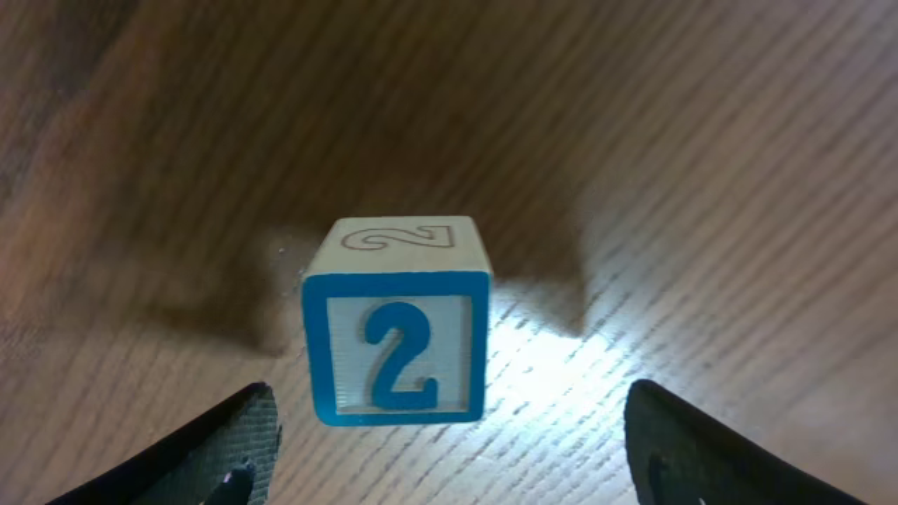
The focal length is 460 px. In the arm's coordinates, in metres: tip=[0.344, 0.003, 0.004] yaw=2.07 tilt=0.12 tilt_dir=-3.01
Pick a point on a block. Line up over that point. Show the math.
Block: at (397, 281)
Spot straight below the gripper: (441, 371)
Gap right in the image ~ -0.008 m
Gap up in the image ~ 0.036 m
Image right, in the arm's axes = (cos(yaw), sin(yaw)) = (cos(2.07), sin(2.07)) = (-0.479, 0.878)
Image up, in the arm's axes = (-sin(yaw), cos(yaw)) = (-0.878, -0.479)
Move = gap right * image right + gap up * image up = -0.008 * (-0.479, 0.878) + 0.036 * (-0.878, -0.479) = (-0.028, -0.024) m
New position = tip + move = (0.344, 0.003) + (-0.028, -0.024) = (0.316, -0.021) m
Length of the move = sqrt((-0.028)**2 + (-0.024)**2) = 0.037 m
Lined up to begin with (within 0.02 m)? 0.037 >= 0.02, so no
